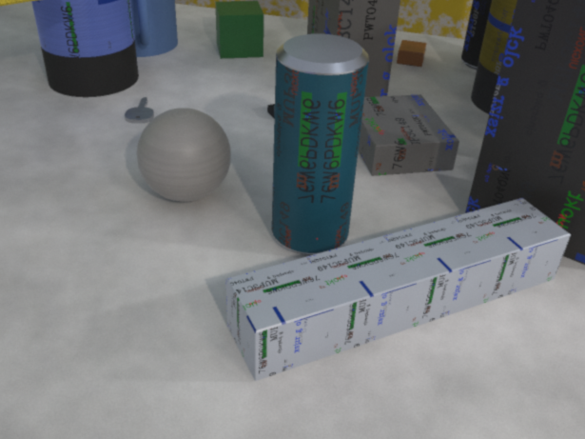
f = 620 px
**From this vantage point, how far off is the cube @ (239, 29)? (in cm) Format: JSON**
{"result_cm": 65.9}

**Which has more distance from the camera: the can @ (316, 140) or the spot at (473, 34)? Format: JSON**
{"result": "spot at (473, 34)"}

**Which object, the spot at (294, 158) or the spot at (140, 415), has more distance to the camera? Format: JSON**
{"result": "spot at (294, 158)"}

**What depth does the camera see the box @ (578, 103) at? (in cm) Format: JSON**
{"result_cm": 36.7}

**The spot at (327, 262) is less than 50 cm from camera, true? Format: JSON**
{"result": true}

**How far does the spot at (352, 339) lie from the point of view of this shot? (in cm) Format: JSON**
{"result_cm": 34.3}

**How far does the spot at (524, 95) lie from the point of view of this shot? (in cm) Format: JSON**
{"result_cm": 38.5}

